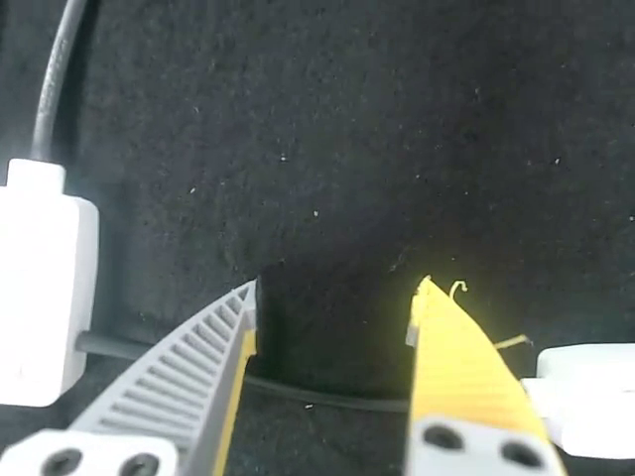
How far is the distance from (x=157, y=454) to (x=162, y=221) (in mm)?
77

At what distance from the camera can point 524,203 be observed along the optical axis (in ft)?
0.487

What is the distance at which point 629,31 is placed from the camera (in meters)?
0.154

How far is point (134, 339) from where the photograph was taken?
133mm

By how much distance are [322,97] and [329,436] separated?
0.345 feet

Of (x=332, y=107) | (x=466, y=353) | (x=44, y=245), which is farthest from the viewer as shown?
(x=332, y=107)

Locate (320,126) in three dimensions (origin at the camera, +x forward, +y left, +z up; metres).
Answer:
(0.140, -0.004, 0.033)

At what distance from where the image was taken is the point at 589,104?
0.498 ft

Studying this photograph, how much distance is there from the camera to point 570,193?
5.92 inches

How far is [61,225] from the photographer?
120 mm

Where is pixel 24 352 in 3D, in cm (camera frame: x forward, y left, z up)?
(12.0, 7.5, -3.2)

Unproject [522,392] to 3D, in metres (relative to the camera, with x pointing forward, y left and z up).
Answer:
(0.088, -0.042, -0.031)

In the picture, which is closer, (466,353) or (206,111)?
(466,353)

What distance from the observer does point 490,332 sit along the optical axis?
14.7 centimetres

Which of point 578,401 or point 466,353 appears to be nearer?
point 466,353

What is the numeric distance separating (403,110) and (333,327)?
7.2 centimetres

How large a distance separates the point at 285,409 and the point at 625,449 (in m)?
0.099

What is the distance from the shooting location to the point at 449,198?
14.5cm

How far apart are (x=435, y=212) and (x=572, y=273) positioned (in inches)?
2.02

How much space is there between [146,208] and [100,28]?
54 mm

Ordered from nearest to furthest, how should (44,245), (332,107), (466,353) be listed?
(466,353), (44,245), (332,107)

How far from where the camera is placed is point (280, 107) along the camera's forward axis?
139 mm
